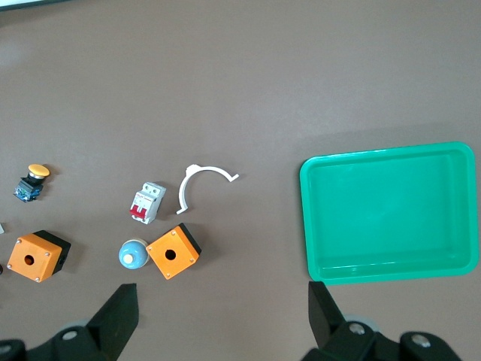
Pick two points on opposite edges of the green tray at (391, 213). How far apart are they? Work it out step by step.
Physical span ~ 26.3 cm
Edge pixels: (385, 149), (395, 279)
Apparent span = sqrt((395 - 385)**2 + (279 - 149)**2) = 130 px
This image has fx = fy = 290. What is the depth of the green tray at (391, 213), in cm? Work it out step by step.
Depth = focal length * physical span / apparent span = 290 * 26.3 / 130 = 58.7 cm
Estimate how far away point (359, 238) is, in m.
0.600
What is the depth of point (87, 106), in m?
0.617
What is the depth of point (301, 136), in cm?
59.2
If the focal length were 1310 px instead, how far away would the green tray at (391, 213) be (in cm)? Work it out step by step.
Depth = focal length * physical span / apparent span = 1310 * 26.3 / 130 = 265.0 cm
